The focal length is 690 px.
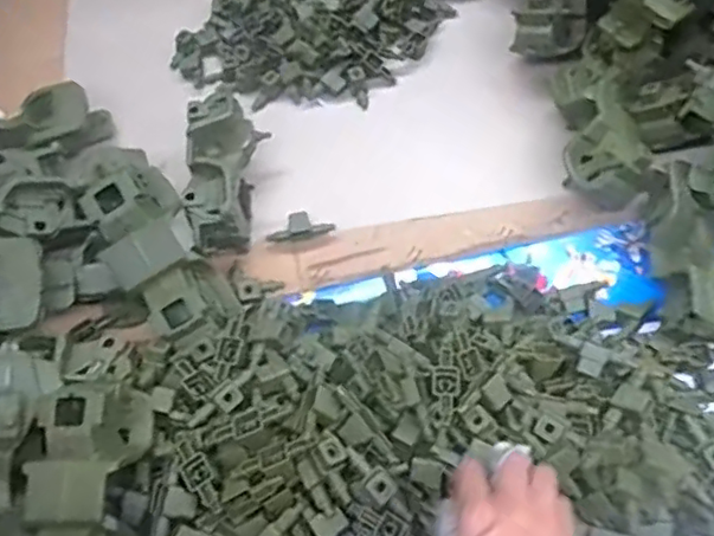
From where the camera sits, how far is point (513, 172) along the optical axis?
964 mm

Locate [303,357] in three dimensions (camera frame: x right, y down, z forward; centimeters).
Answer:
(-4.4, 7.4, 57.0)

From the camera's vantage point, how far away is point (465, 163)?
0.942 m

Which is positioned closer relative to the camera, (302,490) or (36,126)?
(302,490)

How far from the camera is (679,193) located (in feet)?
2.087

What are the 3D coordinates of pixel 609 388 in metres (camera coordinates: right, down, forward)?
(0.205, 0.098, 0.560)

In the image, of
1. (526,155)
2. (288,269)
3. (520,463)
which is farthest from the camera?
(526,155)

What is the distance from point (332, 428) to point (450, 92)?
0.522m

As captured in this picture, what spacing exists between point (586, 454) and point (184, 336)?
13.35 inches

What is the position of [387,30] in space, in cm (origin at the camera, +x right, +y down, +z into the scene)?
(3.7, -28.7, 83.6)

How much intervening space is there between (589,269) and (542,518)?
13.58 inches

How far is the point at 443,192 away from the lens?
938 mm

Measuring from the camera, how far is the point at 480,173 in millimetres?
955

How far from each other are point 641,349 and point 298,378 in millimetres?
304

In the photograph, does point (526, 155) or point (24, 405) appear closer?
point (24, 405)

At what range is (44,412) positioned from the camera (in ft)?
1.729

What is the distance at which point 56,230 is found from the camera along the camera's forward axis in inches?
25.80

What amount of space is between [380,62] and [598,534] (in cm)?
56.0

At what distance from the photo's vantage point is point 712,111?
62.8 cm

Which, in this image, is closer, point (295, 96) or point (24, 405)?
point (24, 405)

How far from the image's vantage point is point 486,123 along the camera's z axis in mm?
933

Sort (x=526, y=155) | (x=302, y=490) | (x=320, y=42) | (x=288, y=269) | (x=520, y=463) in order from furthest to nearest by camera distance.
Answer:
(x=526, y=155), (x=320, y=42), (x=288, y=269), (x=302, y=490), (x=520, y=463)

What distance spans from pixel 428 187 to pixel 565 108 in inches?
9.59
